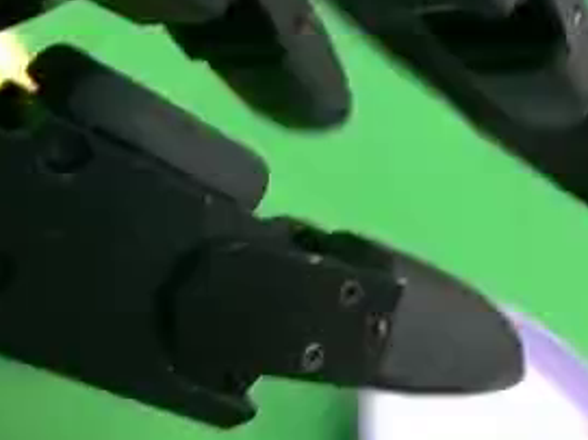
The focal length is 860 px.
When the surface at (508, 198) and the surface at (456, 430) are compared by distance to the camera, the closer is the surface at (456, 430).
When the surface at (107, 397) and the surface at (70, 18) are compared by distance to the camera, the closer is the surface at (107, 397).
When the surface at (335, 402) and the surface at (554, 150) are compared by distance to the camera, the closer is the surface at (335, 402).
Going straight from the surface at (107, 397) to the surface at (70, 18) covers 0.181 m.
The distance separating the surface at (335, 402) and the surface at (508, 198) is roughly 0.263 m.
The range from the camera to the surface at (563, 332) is 0.477 m.
